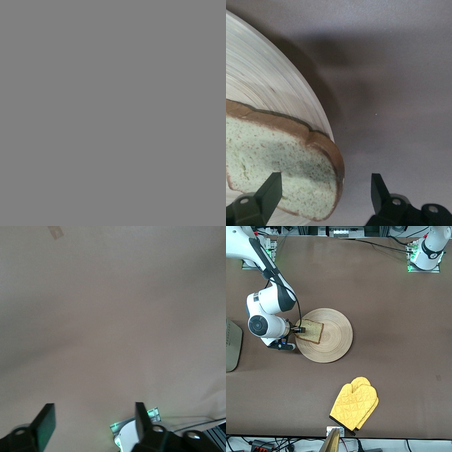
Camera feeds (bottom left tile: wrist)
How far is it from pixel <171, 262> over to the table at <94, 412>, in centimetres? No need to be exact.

53 cm.

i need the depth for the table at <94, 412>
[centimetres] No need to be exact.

64 cm.

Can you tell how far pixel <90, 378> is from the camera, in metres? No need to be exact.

0.57 m.

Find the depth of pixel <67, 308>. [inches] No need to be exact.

18 in.

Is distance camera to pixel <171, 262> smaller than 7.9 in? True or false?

False.

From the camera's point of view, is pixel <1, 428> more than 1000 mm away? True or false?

False.

